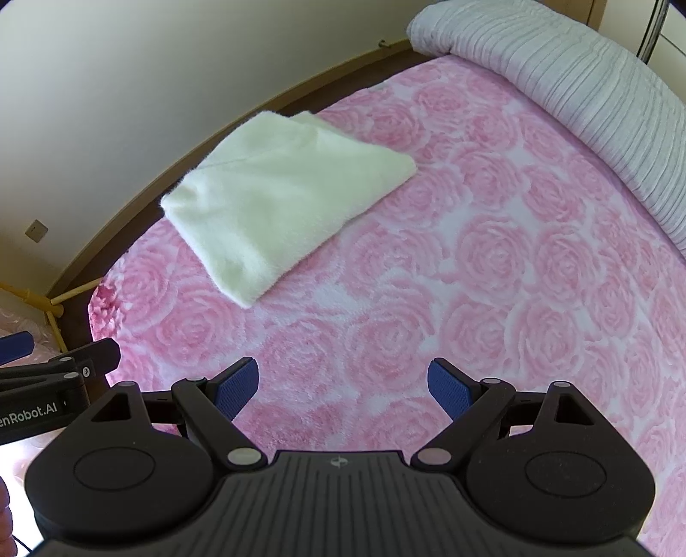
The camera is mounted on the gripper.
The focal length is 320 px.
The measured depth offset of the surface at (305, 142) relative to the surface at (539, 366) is 6.8 cm.
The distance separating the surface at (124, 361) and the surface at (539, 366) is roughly 58.3 cm.
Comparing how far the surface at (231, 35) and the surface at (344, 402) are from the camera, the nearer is the surface at (344, 402).
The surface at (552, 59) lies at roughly 40.9 cm from the camera.
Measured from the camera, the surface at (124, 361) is 37.7 cm away.
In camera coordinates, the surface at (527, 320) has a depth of 38.2 cm.
